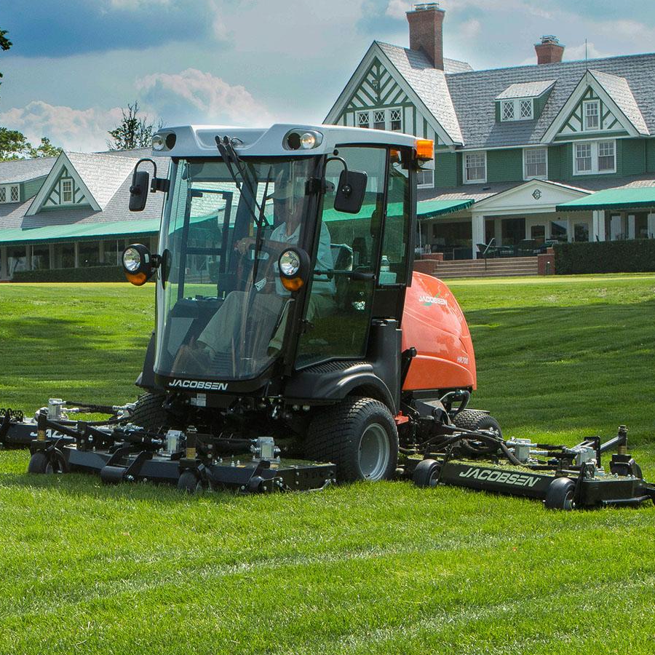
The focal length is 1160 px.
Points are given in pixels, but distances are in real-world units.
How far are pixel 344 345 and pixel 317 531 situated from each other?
2.30 m

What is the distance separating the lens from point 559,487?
7.85 m

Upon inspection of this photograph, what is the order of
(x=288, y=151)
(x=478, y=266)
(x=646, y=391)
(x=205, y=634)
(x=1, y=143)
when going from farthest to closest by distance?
(x=1, y=143)
(x=478, y=266)
(x=646, y=391)
(x=288, y=151)
(x=205, y=634)

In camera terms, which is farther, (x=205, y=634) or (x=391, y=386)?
(x=391, y=386)

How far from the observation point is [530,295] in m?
29.7

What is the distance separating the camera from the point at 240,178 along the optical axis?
8.48m

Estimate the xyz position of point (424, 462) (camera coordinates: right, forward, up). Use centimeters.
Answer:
(73, 868, -101)

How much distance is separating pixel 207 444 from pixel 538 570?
9.47ft

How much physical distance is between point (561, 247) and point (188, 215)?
3538 cm

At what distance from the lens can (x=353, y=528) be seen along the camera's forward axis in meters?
7.09

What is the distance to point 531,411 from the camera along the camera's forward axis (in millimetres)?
13517

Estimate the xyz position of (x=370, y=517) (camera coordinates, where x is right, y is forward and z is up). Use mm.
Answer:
(278, 7450, -1218)

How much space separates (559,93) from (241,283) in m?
46.3

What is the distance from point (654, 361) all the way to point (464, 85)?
125ft

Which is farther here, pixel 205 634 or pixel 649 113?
pixel 649 113

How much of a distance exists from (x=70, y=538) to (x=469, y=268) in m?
40.2

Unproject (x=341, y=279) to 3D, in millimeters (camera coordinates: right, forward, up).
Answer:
(109, 8897, 370)

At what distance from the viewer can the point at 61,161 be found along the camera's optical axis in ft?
188

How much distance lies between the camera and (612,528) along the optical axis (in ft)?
23.8

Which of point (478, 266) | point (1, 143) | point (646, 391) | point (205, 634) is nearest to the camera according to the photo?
point (205, 634)

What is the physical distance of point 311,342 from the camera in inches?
344

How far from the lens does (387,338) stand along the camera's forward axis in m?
9.23

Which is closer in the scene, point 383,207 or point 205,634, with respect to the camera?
point 205,634
